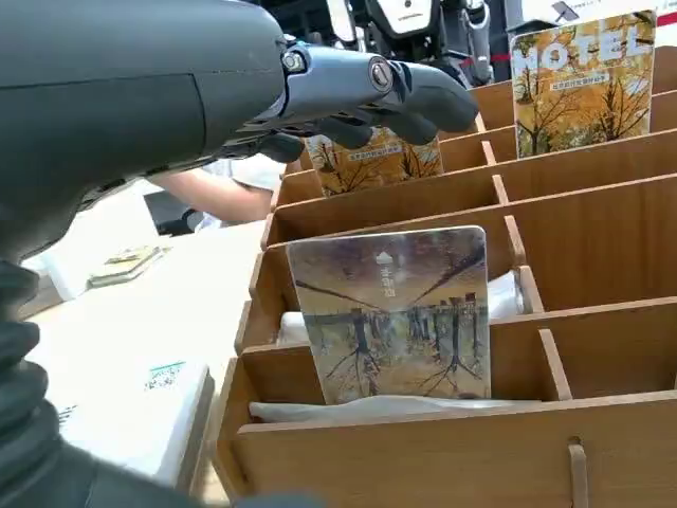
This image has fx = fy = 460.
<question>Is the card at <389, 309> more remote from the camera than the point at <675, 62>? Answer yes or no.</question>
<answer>No</answer>
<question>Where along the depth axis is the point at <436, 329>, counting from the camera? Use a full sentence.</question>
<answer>The range from the camera to the point at <436, 329> is 12.1 cm.</answer>
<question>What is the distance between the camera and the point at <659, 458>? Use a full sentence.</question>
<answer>Measured from the camera, the point at <659, 458> is 10.3 cm away.</answer>
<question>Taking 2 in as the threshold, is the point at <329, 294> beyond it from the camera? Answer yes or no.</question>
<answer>Yes</answer>
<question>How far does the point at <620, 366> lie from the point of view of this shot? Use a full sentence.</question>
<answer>The point at <620, 366> sits 12.2 cm from the camera.</answer>
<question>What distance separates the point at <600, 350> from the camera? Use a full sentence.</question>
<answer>The point at <600, 350> has a depth from the camera of 12.2 cm.</answer>
